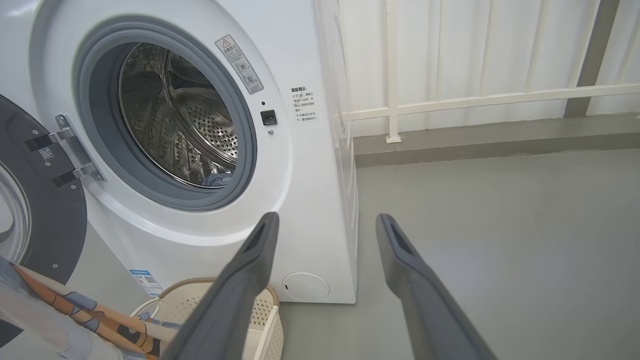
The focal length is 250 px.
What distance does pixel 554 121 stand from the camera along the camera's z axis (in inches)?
41.85

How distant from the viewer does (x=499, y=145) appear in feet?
3.229

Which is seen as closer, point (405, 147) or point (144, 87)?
point (144, 87)

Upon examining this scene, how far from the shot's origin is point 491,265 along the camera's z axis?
0.584 m

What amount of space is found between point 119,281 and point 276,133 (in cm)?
75.0

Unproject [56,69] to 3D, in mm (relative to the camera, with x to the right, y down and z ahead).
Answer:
(-439, -182, 380)

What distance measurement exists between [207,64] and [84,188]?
0.392 metres

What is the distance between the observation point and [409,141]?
112.6cm

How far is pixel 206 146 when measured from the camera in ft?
2.608

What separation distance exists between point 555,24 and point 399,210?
929mm

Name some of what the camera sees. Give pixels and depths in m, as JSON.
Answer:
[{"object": "basket", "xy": [260, 310], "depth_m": 0.524}, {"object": "white railing", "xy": [478, 101], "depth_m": 1.051}]

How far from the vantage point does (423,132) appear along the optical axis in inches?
46.82

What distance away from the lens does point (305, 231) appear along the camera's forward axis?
453 millimetres

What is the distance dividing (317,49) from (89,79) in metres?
0.383

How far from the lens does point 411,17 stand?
3.056 feet

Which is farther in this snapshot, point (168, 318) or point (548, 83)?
point (548, 83)

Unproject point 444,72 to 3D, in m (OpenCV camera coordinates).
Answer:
(0.524, -0.446, 1.021)

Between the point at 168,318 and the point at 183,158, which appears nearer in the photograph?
the point at 168,318
